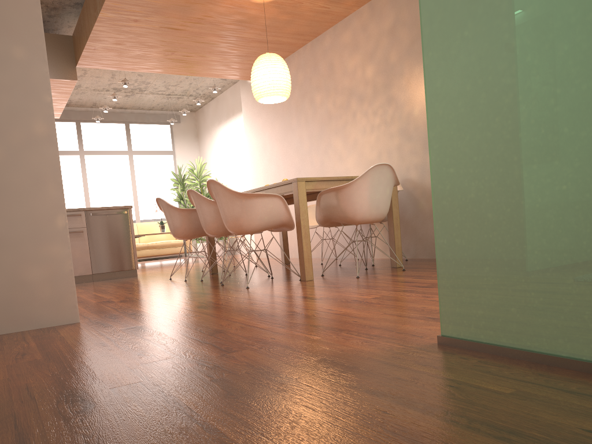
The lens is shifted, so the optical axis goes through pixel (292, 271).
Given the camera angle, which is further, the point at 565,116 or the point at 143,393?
the point at 143,393

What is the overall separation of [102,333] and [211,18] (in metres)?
4.40

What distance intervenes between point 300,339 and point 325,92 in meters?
5.16

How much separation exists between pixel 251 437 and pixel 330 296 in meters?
2.03

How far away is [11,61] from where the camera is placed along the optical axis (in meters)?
2.67

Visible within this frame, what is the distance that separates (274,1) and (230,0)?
454 mm

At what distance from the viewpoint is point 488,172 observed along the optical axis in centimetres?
143

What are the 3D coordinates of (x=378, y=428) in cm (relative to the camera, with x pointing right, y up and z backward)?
(17, -31, -102)

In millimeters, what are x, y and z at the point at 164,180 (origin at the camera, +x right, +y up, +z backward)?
(-2948, 2098, -11777)

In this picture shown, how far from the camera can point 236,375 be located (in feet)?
4.92

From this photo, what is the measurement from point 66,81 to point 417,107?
15.1ft

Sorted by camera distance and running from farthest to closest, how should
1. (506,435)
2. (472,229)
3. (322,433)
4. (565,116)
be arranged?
(472,229)
(565,116)
(322,433)
(506,435)

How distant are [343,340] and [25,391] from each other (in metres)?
1.03

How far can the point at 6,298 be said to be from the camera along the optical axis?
8.81 feet

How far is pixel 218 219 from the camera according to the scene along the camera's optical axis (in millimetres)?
4555

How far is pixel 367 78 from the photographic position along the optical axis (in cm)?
569

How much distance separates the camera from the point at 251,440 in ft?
3.34

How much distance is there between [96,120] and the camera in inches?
403

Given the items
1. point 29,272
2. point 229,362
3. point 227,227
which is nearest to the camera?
point 229,362

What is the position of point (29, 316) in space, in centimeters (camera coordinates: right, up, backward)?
(-141, -24, -274)

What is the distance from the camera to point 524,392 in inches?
45.3

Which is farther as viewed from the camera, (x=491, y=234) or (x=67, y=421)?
(x=491, y=234)

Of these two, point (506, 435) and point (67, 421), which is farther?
point (67, 421)
